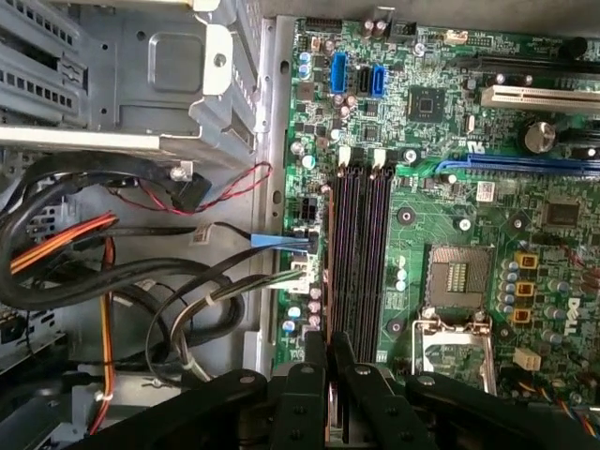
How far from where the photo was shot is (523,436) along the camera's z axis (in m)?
0.082

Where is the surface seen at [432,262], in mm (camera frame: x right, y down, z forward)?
(86, 22, 242)

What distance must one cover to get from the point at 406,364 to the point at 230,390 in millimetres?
183

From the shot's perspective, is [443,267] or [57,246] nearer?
[57,246]

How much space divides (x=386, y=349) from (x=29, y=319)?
226 millimetres

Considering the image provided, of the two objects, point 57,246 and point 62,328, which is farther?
point 62,328

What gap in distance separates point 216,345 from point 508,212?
0.218 meters

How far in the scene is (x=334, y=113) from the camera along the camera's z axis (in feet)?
0.761

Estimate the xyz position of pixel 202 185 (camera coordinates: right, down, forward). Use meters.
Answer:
(-0.055, -0.024, 0.205)

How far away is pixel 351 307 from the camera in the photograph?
0.240 meters

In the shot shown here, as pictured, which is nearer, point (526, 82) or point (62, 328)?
point (526, 82)

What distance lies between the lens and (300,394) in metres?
0.096

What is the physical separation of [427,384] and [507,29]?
0.230m

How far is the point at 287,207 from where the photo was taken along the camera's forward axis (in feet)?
0.775

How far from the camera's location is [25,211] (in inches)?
5.38

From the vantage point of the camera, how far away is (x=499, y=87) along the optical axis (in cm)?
21.9

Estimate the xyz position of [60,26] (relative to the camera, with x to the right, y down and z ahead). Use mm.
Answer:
(-135, -114, 206)

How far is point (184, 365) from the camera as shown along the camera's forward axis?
210 mm

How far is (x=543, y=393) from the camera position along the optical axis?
0.814 ft

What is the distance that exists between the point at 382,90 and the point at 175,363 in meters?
0.203

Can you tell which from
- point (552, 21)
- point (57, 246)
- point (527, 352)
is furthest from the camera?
point (527, 352)

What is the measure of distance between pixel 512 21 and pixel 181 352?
275 mm

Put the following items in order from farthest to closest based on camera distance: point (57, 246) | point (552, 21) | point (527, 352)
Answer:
point (527, 352) > point (552, 21) > point (57, 246)
